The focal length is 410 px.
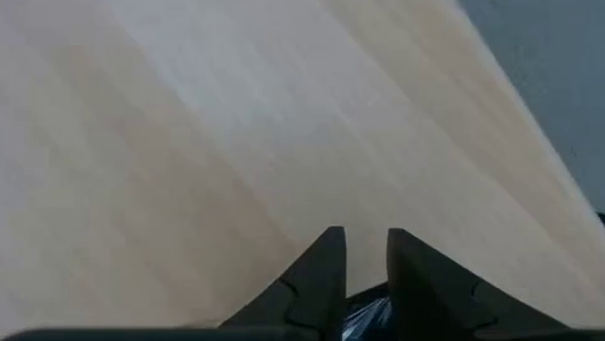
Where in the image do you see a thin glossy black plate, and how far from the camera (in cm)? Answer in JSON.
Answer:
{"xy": [358, 311], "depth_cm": 12.2}

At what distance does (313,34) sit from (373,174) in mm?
48

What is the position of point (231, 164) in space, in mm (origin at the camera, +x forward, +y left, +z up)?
(127, 21, 2)

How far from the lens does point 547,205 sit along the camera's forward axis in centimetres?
13.3

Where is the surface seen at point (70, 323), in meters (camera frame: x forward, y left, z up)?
(0.127, 0.070, -0.047)

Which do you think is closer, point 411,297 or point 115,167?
point 411,297

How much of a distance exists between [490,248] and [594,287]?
0.04 meters

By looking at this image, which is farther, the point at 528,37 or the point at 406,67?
the point at 528,37

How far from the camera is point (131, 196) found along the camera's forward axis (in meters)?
0.13

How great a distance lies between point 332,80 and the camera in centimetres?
12.8

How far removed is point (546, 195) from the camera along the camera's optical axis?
132 mm

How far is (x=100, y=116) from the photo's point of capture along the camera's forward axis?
125 millimetres

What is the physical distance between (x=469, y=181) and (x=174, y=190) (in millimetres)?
94

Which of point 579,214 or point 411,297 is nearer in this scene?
point 411,297

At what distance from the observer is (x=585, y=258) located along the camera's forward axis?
0.13m

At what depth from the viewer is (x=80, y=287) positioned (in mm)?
127

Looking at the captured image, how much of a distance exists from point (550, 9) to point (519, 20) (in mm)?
75

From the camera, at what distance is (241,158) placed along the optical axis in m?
0.13
